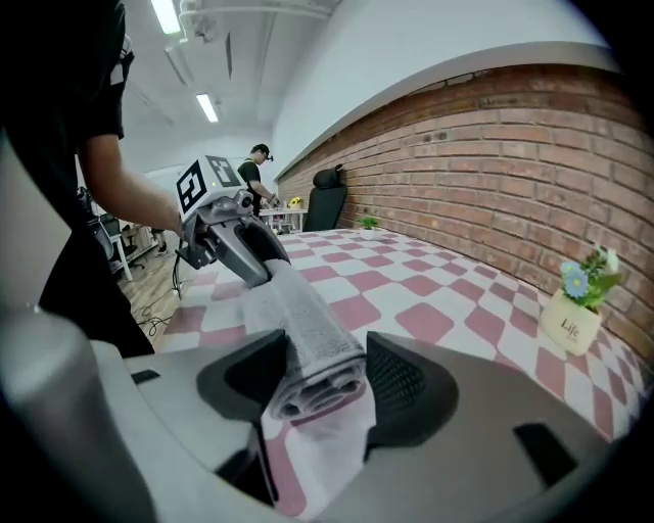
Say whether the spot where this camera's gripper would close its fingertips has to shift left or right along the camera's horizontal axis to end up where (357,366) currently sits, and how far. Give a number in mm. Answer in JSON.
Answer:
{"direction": "right", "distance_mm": 28}

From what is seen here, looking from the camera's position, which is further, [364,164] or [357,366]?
[364,164]

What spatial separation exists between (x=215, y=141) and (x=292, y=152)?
324.4 centimetres

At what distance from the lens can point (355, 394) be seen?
11.4 cm

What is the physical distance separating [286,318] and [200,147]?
208.31 inches

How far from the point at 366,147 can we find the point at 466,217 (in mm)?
716

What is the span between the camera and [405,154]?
1.980ft

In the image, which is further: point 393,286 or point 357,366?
point 393,286

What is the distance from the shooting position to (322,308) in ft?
0.367

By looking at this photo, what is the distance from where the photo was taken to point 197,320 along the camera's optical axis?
185 mm

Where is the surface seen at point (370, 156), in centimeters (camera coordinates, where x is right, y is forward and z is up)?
(25.1, 81.1, 61.2)

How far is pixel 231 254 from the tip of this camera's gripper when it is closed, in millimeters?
138

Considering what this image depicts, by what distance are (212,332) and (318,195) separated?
4.054 feet

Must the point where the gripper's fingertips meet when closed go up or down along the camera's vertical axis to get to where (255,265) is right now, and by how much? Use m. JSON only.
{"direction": "up", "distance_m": 0.045}

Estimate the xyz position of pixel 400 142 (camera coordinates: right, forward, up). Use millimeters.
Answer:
(348, 607, 567)

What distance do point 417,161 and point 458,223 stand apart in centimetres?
32.3

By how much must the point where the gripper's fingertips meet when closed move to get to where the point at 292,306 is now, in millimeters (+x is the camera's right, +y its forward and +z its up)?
(-21, 8, 16)

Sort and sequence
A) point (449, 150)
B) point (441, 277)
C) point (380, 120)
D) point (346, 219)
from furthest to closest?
point (346, 219) → point (380, 120) → point (449, 150) → point (441, 277)

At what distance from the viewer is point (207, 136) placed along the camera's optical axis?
9.208 ft

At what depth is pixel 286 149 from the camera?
84.47 inches

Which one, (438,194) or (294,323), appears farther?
(438,194)

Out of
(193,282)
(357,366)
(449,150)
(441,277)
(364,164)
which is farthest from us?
(364,164)

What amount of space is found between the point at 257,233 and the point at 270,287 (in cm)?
11.0

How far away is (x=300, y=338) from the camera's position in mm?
103

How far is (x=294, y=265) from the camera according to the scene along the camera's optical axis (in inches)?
15.04

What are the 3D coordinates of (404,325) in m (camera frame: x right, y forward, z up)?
(0.106, 0.195, -0.094)

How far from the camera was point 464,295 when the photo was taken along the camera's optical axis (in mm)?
248
